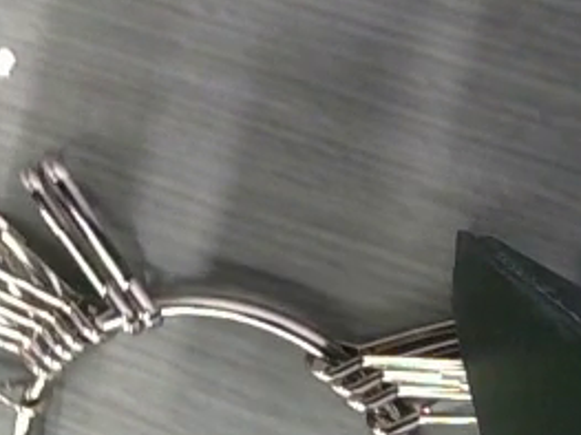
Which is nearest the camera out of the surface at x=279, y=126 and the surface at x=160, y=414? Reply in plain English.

The nearer to the camera, of the surface at x=279, y=126 and the surface at x=160, y=414, is the surface at x=279, y=126.

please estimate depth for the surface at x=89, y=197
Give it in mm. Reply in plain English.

Seen from the camera, the surface at x=89, y=197 lies at a depth of 163 mm.

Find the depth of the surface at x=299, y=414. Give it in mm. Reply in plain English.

Relative to the camera, the surface at x=299, y=414 sits at a depth of 171 mm.

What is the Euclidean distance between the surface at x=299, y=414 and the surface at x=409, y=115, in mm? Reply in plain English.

distance from the surface at x=299, y=414 to the surface at x=409, y=115 is roughly 62 mm

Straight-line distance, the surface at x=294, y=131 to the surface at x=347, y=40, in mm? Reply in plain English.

The direct distance between the surface at x=294, y=131 and the surface at x=347, y=40 works out to 19 mm.

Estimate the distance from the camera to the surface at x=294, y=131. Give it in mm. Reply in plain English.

Measured from the camera, the surface at x=294, y=131 is 153 mm away.

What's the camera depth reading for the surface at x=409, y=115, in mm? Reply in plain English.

From the lens, the surface at x=409, y=115 is about 149 mm away.

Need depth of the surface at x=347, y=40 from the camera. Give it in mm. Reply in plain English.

From the look of it, the surface at x=347, y=40 is 146 mm from the camera.

